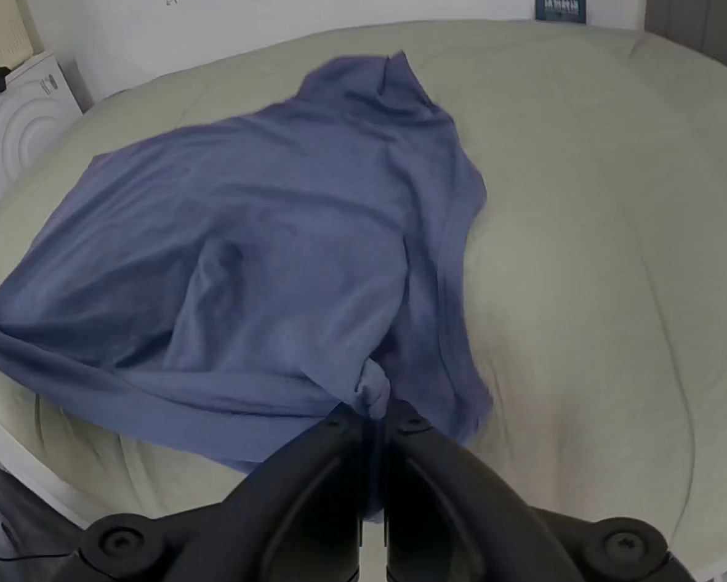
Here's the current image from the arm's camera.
depth of point (515, 23)
Answer in metres. -> 0.688 meters
Can you tell how much farther the camera is from point (585, 329) than from point (354, 466)? Answer in metres. -> 0.116 meters
What's the depth to point (274, 66)? Answer in metres. -> 0.675 meters
Estimate depth: point (263, 104). Answer in metres. -> 0.514 meters
Any idea how far point (585, 329) is from point (354, 466)? Answer in metres. -> 0.192 meters
ok so point (683, 286) and point (516, 176), which one is further away from the camera in this shot -> point (516, 176)
